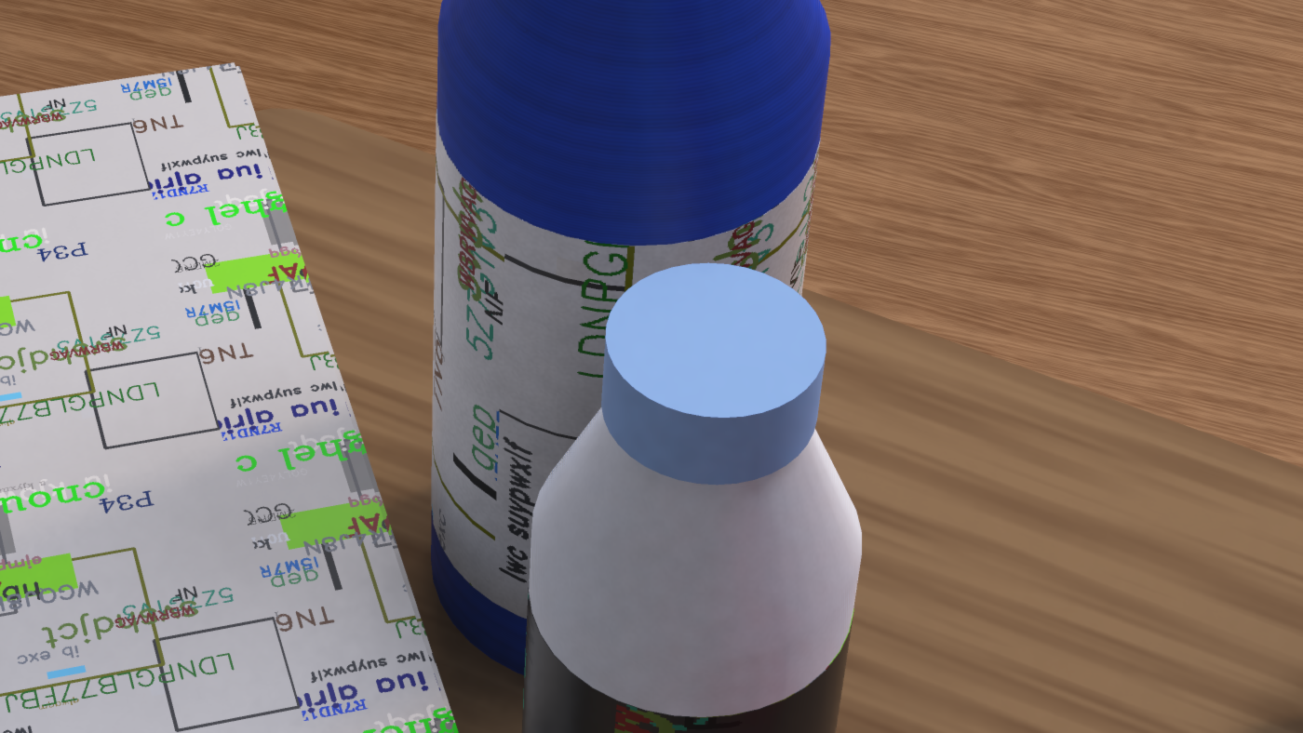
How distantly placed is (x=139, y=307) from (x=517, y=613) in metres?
0.091

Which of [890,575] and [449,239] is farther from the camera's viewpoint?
[890,575]

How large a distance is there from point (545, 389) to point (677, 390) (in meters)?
0.081

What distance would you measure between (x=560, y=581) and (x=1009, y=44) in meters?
1.763

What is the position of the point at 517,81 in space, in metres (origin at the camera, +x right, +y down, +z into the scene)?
(-0.020, -0.042, 0.485)

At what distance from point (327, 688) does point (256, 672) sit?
0.039 feet

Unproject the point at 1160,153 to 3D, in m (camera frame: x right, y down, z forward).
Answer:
(0.326, -0.137, 2.123)

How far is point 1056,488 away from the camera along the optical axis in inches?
23.98

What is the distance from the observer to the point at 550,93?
483 millimetres

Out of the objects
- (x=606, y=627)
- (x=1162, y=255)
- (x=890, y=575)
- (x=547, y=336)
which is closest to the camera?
(x=606, y=627)

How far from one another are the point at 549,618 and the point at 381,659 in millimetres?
71

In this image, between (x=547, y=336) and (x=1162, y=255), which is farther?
(x=1162, y=255)

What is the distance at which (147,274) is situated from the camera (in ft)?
1.956

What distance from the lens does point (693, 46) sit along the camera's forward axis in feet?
1.573

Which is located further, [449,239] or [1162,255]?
[1162,255]

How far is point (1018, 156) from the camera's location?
2113 millimetres

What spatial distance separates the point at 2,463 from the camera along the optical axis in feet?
1.842

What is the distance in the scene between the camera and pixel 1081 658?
580mm

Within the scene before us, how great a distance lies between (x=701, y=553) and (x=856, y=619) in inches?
5.31

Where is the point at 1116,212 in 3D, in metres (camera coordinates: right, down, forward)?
(0.292, -0.097, 2.080)

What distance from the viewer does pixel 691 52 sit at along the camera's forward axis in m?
0.480

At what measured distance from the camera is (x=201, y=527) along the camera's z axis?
1.816 ft

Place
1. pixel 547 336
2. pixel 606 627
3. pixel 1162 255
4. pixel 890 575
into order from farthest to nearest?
pixel 1162 255
pixel 890 575
pixel 547 336
pixel 606 627
